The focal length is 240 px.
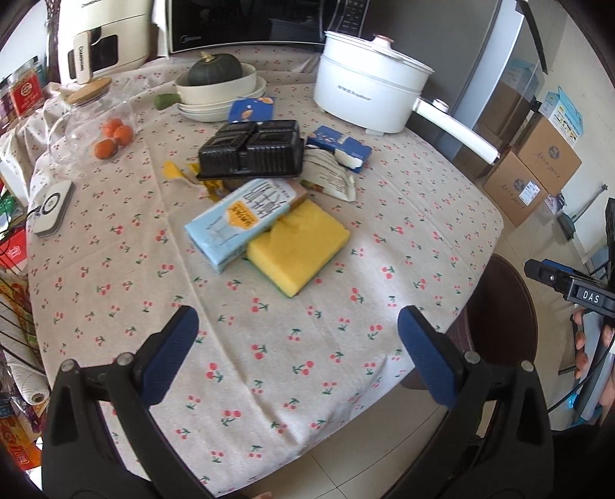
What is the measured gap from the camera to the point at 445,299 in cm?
22.4

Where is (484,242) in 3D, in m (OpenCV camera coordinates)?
(0.305, 0.002, 0.297)

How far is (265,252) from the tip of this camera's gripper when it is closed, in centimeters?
8.4

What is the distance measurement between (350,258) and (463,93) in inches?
21.95

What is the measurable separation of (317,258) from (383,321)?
0.09 m

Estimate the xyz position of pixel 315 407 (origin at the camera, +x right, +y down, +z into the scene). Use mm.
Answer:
(15, 136, 159)

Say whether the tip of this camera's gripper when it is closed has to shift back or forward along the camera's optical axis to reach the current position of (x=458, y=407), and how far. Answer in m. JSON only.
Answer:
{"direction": "back", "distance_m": 0.089}

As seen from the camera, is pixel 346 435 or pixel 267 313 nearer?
pixel 267 313

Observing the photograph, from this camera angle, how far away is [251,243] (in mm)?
208

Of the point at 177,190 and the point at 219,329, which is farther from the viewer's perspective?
the point at 177,190

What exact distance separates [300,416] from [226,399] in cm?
6.1

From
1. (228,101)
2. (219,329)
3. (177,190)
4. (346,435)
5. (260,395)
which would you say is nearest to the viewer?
(260,395)

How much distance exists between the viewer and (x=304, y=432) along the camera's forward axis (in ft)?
0.48

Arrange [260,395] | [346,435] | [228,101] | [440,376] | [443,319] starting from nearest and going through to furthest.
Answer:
[440,376] → [260,395] → [443,319] → [228,101] → [346,435]

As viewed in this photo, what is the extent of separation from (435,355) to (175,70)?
565 mm

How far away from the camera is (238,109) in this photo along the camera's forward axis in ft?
1.02

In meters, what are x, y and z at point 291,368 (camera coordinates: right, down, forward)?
(-0.005, 0.107, 0.180)

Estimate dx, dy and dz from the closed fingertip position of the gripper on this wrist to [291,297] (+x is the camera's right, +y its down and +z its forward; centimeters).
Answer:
(-0.5, 1.7, 8.7)

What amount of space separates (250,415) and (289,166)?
0.23m

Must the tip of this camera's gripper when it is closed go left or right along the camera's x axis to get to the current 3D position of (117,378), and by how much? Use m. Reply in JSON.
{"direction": "left", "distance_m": 0.058}

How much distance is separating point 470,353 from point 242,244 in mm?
182

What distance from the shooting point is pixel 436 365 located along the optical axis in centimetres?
6.7

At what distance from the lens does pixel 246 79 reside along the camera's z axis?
0.32 m

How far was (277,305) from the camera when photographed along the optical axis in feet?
0.69

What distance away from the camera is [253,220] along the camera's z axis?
0.21 metres

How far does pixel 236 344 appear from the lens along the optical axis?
184 millimetres

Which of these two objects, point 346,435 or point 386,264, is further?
point 346,435
